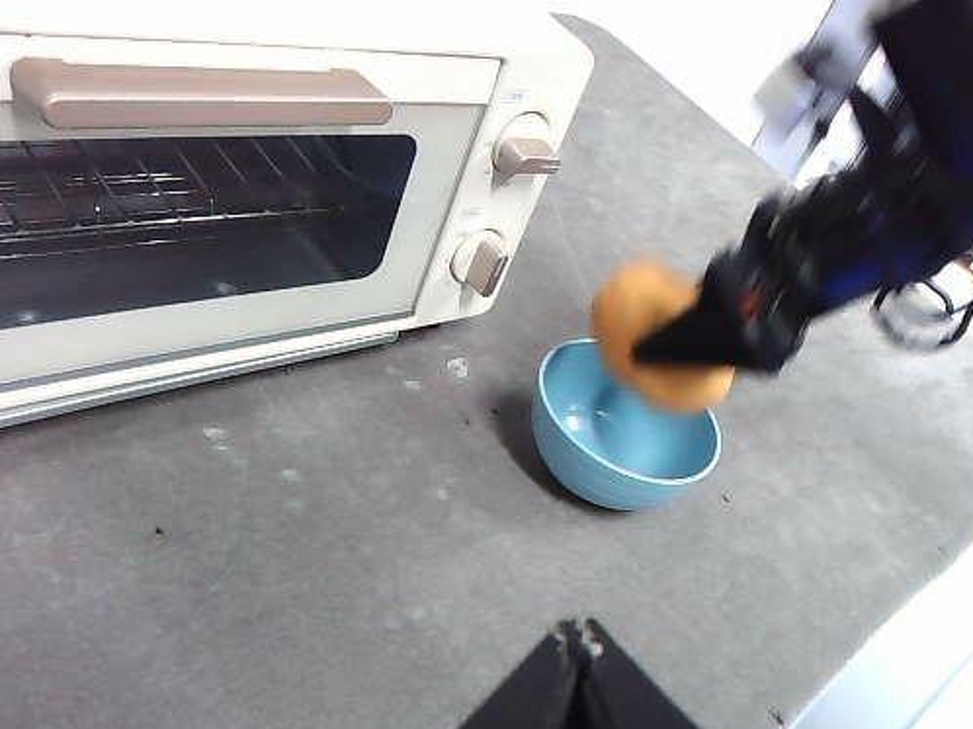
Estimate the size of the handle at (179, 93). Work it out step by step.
Real span: about 13.1 cm
Edge pixels: (16, 93), (381, 93)
Apparent span = 381 - 16 = 365 px
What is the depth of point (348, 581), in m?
0.43
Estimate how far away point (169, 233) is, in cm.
38.7
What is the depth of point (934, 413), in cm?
79.9
